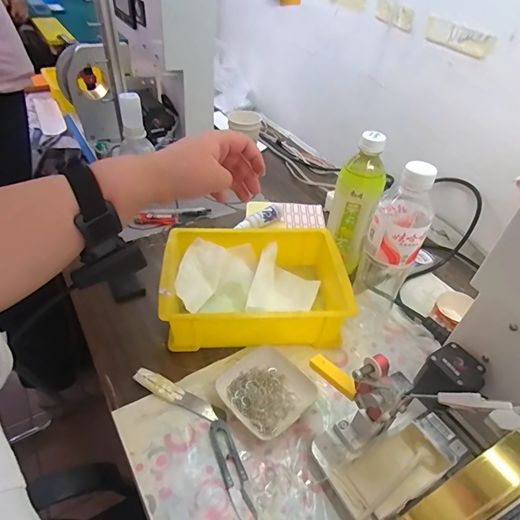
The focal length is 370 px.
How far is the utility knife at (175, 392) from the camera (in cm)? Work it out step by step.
Edges: (135, 372), (217, 419)
Physical span across the line of sight ≈ 11.2 cm
Apparent span = sqrt((217 - 135)^2 + (419 - 372)^2) = 95 px
Distance = focal length * physical span / apparent span = 370 * 11.2 / 95 = 43.6 cm
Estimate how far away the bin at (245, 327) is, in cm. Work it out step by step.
Edges: (158, 289), (353, 289)
Physical span across the line of sight ≈ 27.7 cm
Apparent span = 353 - 158 = 195 px
Distance = focal length * physical span / apparent span = 370 * 27.7 / 195 = 52.6 cm
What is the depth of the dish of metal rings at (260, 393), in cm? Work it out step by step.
Edges: (236, 362), (294, 423)
Physical span across the line of sight ≈ 10.0 cm
Apparent span = sqrt((294 - 236)^2 + (423 - 362)^2) = 84 px
Distance = focal length * physical span / apparent span = 370 * 10.0 / 84 = 44.0 cm
